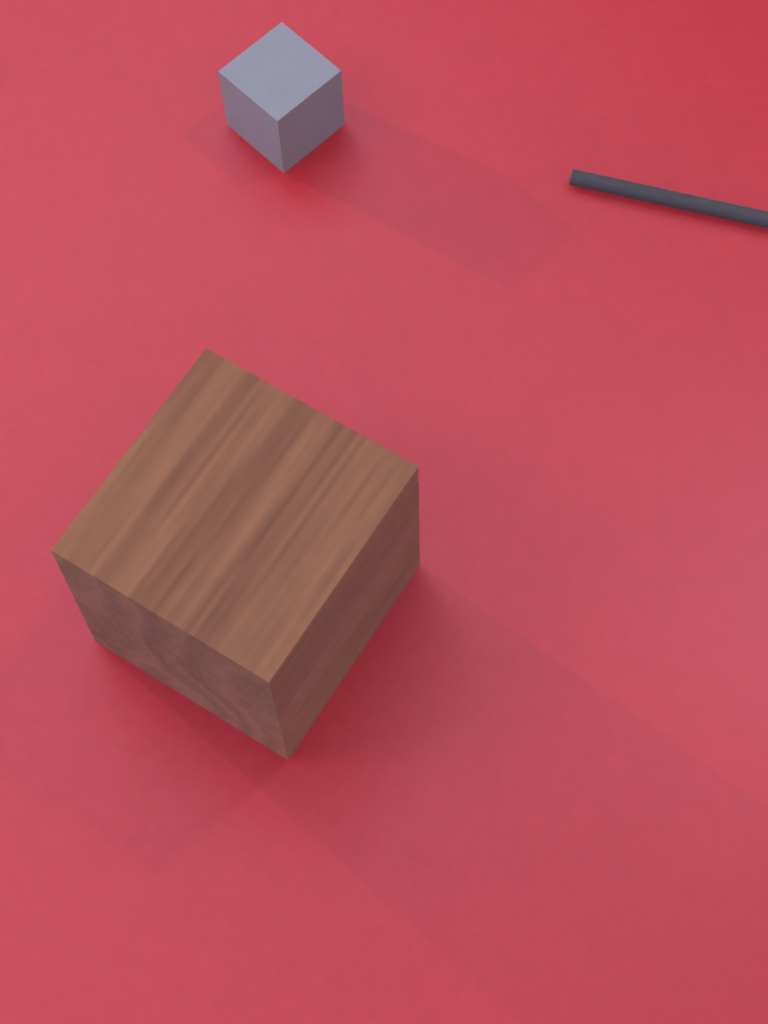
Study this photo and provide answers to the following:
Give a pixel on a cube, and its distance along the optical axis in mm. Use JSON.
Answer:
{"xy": [282, 97], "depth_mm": 481}

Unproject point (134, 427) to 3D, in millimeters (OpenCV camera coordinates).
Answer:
(-65, -22, 467)

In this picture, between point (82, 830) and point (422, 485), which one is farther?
point (422, 485)

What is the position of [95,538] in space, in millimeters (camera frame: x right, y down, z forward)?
(-63, 6, 392)

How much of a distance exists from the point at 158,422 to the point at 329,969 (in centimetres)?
13.1

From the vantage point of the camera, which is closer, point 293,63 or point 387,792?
point 387,792

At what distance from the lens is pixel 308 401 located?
469mm

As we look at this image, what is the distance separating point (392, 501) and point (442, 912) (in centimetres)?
9.7

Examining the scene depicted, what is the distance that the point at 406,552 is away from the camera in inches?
16.89

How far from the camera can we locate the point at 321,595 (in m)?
0.39

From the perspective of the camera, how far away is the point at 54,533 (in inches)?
17.93

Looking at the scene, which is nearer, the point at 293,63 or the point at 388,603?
the point at 388,603

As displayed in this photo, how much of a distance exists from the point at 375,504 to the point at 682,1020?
13.5 cm

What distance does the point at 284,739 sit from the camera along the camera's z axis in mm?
415

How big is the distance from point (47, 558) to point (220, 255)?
0.10 metres

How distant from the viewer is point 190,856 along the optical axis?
0.42 m

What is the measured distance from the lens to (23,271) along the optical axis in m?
0.49

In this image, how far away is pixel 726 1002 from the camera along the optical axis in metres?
0.40
